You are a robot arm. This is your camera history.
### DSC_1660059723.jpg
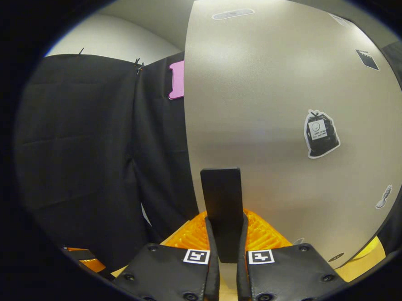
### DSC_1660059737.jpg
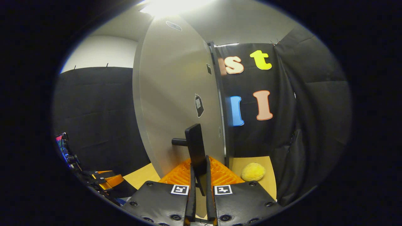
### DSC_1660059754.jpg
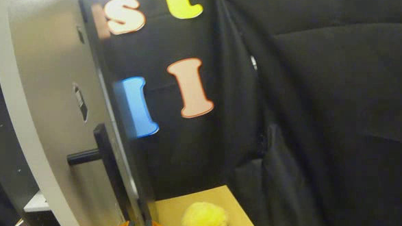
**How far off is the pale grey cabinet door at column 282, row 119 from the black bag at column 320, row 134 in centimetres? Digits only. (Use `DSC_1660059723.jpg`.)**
4.9

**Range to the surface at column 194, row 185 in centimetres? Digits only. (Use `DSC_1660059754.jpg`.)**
107.3

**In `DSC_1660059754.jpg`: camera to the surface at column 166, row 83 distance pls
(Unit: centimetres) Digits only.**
99.2

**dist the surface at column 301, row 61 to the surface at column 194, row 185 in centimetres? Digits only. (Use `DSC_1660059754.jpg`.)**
82.6

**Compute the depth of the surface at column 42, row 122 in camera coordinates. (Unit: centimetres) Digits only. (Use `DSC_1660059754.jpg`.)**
9.6

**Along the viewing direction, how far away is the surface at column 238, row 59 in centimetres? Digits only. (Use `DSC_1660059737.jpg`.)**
80.8

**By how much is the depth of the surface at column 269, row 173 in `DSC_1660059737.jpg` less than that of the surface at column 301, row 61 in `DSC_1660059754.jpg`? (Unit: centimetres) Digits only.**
26.3

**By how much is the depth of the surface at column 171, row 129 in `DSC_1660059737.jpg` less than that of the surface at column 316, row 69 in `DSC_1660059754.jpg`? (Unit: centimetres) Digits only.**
57.5

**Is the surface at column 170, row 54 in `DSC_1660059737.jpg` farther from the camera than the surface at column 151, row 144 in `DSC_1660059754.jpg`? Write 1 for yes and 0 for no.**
0

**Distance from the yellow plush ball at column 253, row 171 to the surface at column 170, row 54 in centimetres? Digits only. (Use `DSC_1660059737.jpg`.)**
74.7

